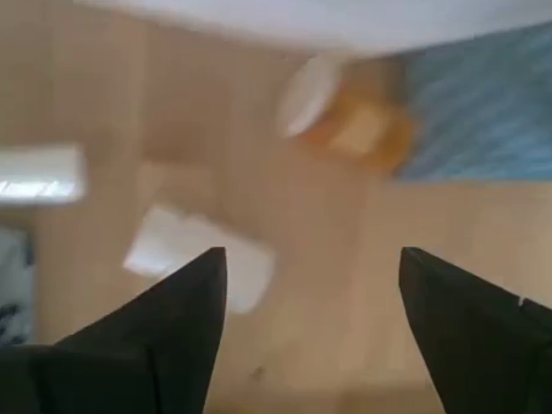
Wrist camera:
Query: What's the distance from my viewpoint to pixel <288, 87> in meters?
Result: About 0.227 m
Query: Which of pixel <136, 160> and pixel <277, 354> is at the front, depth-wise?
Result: Pixel <136, 160>
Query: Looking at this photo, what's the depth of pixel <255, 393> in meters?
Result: About 0.266 m
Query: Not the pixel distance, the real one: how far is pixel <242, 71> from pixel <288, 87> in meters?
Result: About 0.028 m
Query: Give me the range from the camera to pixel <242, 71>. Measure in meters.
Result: About 0.218 m
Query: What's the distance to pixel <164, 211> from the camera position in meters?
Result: About 0.223 m
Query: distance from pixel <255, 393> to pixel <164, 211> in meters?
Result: About 0.139 m
